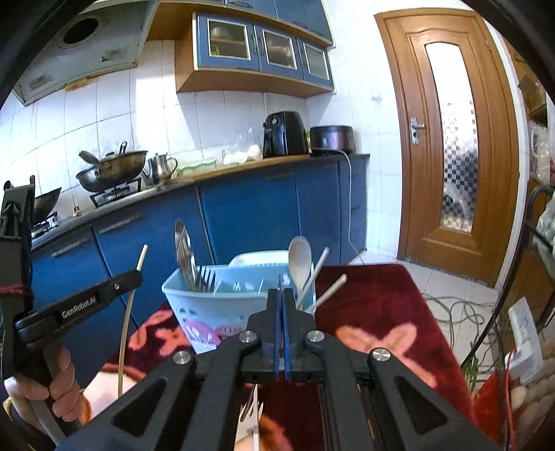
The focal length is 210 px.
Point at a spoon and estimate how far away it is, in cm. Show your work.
Location: (299, 254)
Edges: (299, 236), (299, 295)
Apparent size = 295 - 236 = 59 px
Real size: about 7.2 cm
Distance from the camera = focal length * real size / apparent size = 210 * 7.2 / 59 = 25.6 cm
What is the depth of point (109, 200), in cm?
62.9
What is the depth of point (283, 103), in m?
1.393
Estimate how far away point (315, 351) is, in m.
0.074
